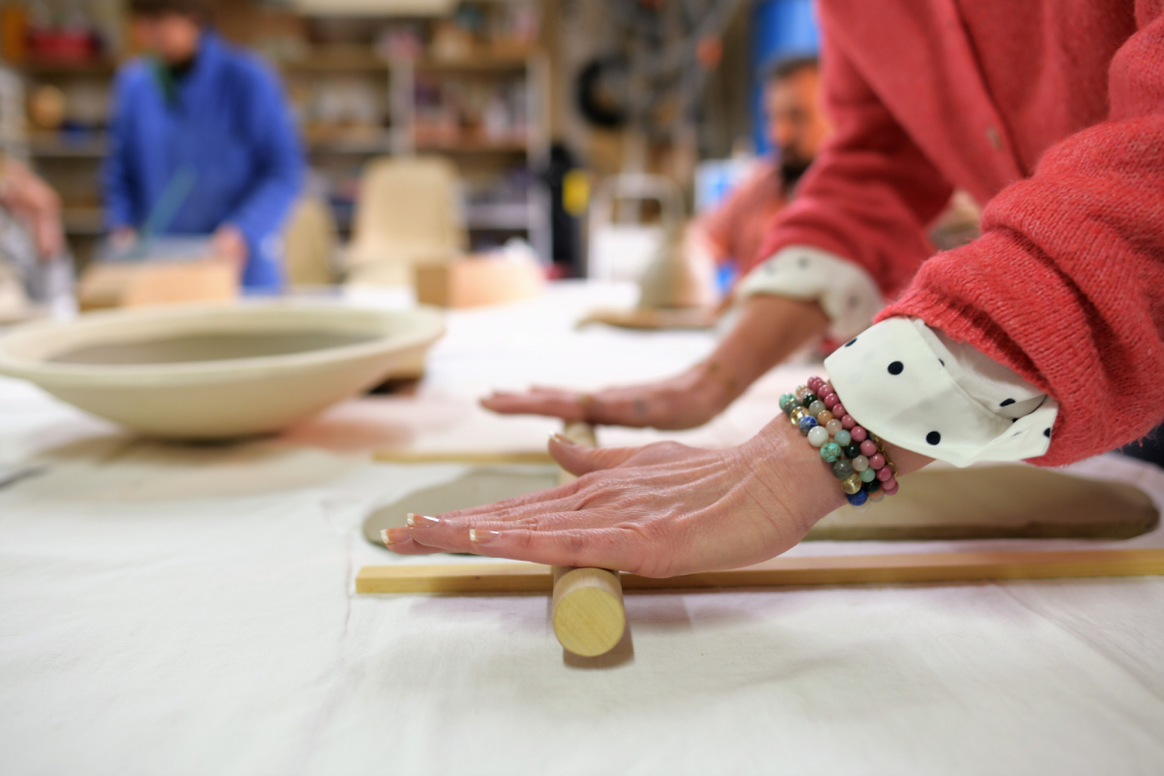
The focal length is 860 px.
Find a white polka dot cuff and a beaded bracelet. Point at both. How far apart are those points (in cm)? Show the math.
White polka dot cuff: pixel (938, 395), depth ≈ 33.3 cm
Beaded bracelet: pixel (842, 442), depth ≈ 34.6 cm
Gap in the image plane ≈ 3.9 cm
Depth gap = 34.6 − 33.3 = 1.3 cm
Straight-line distance = √(gap in the image plane² + depth gap²) = √(3.9² + 1.3²) = 4.1 cm
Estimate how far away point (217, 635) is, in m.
0.33
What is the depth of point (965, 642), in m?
0.33
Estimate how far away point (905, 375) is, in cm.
33.6
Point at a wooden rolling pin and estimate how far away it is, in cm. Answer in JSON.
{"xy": [586, 589], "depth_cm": 30.7}
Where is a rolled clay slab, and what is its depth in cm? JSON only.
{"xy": [889, 517], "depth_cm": 41.7}
